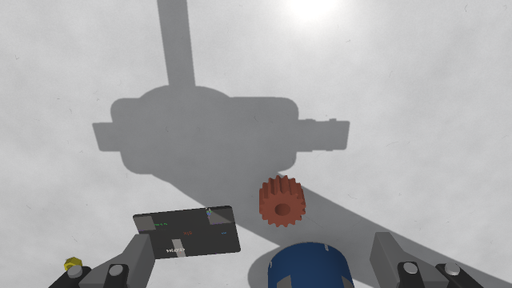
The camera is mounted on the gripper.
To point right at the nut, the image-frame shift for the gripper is down.
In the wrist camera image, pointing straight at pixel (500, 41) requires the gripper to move up.
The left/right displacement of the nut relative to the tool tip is 6.7 inches left.
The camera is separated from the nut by 11.6 inches.
